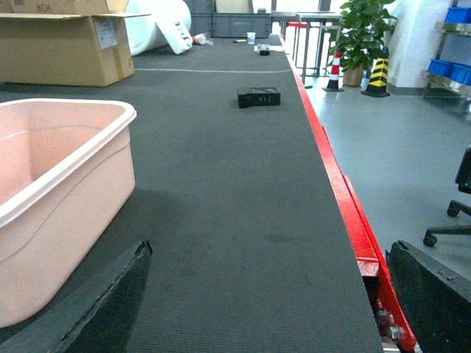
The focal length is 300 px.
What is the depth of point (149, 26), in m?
1.769
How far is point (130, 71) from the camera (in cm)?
134.2
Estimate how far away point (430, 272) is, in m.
0.079
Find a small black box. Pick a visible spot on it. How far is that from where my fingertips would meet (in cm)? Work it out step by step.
Where the fingertips would meet: at (266, 250), depth ≈ 10.1 cm
Small black box: at (249, 95), depth ≈ 92.6 cm
Ahead = object depth - fingertip depth = 92.6 - 10.1 = 82.5 cm
Right of the fingertips ≈ 2.1 cm
Down from the fingertips ≈ -29.7 cm
Total distance = sqrt(ahead^2 + right^2 + down^2) = sqrt(82.5^2 + 2.1^2 + (-29.7)^2) = 87.7 cm
